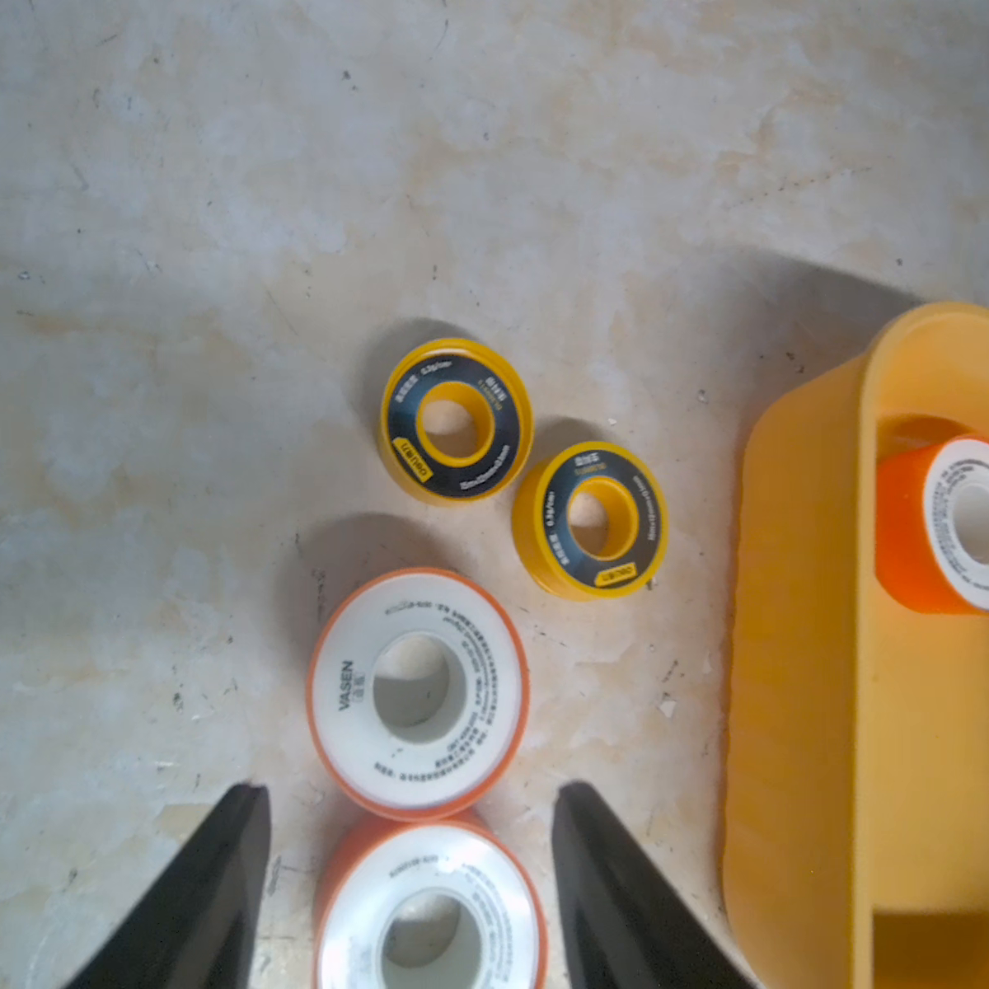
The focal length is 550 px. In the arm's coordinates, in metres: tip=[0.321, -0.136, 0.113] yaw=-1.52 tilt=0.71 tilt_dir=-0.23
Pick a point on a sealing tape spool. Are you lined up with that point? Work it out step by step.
Sealing tape spool: pixel (421, 667)
Going straight down, the gripper lands at: (367, 723)
Offset right in the image ≈ 0.023 m
Offset up in the image ≈ 0.014 m
Image right, in the arm's axes = (cos(yaw), sin(yaw)) = (cos(-1.52), sin(-1.52)) = (0.051, -0.999)
Image up, in the arm's axes = (-sin(yaw), cos(yaw)) = (0.999, 0.051)
Move = offset right * image right + offset up * image up = 0.023 * (0.051, -0.999) + 0.014 * (0.999, 0.051) = (0.015, -0.022) m
New position = tip + move = (0.321, -0.136) + (0.015, -0.022) = (0.336, -0.158) m
Length of the move = sqrt(0.015^2 + (-0.022)^2) = 0.027 m
Lined up (within 0.02 m)? 0.027 >= 0.02, so no
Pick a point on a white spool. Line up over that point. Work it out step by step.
White spool: pixel (372, 939)
Going straight down, the gripper lands at: (367, 723)
Offset right in the image ≈ 0.003 m
Offset up in the image ≈ -0.056 m
Image right, in the arm's axes = (cos(yaw), sin(yaw)) = (cos(-1.52), sin(-1.52)) = (0.051, -0.999)
Image up, in the arm's axes = (-sin(yaw), cos(yaw)) = (0.999, 0.051)
Move = offset right * image right + offset up * image up = 0.003 * (0.051, -0.999) + (-0.056) * (0.999, 0.051) = (-0.056, -0.006) m
New position = tip + move = (0.321, -0.136) + (-0.056, -0.006) = (0.265, -0.142) m
Length of the move = sqrt((-0.056)^2 + (-0.006)^2) = 0.056 m
Lined up already (within 0.02 m)? 0.056 >= 0.02, so no
